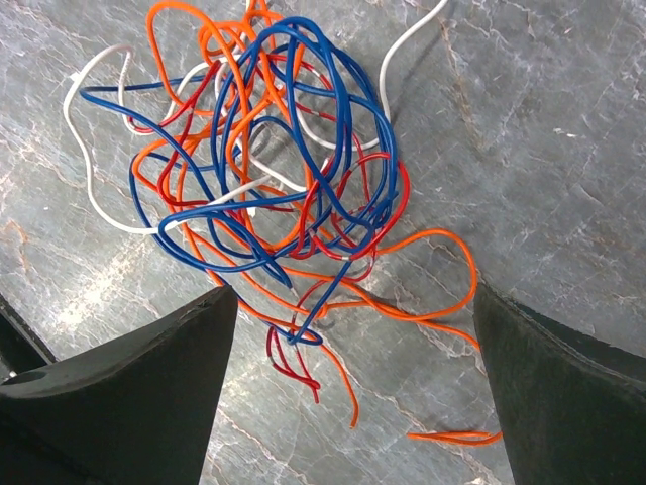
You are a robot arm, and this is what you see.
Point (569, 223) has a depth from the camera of 6 in.
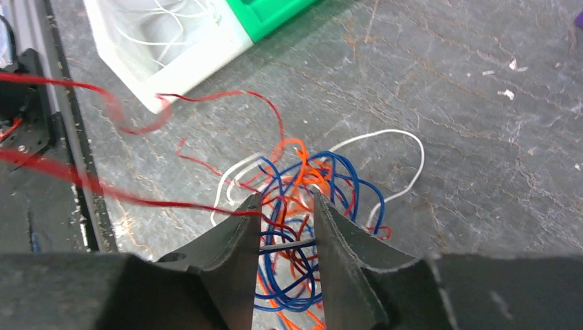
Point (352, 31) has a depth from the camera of 11 in.
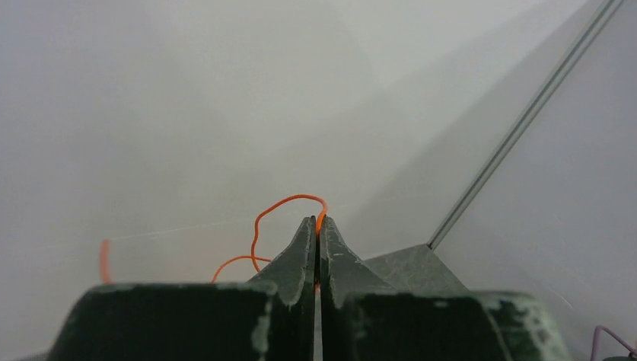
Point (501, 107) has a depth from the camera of 32 in.
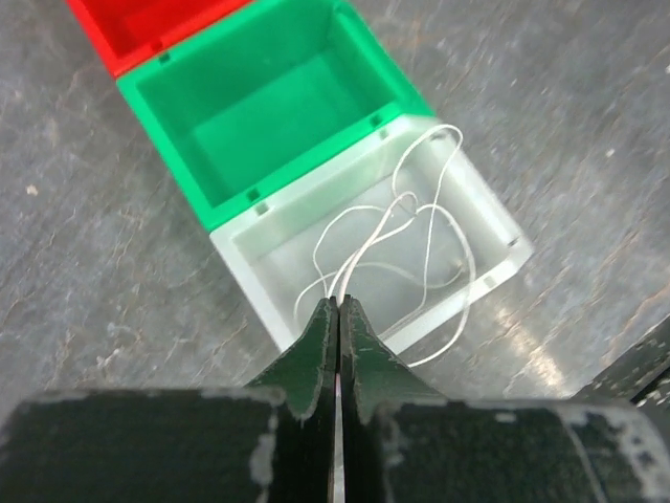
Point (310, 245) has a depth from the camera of 14 in.
